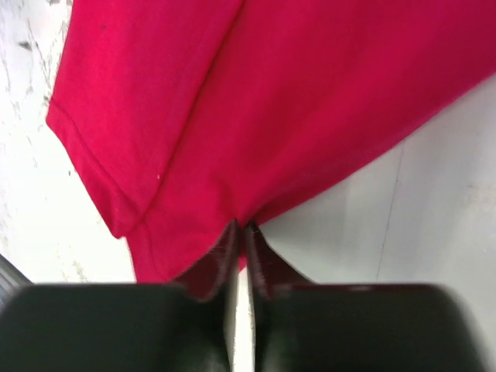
Relative to the jaws, the side-to-side position of the crimson t-shirt near (310,101) is 2.7 cm right.
The camera sees the crimson t-shirt near (310,101) at a depth of 11.7 cm.
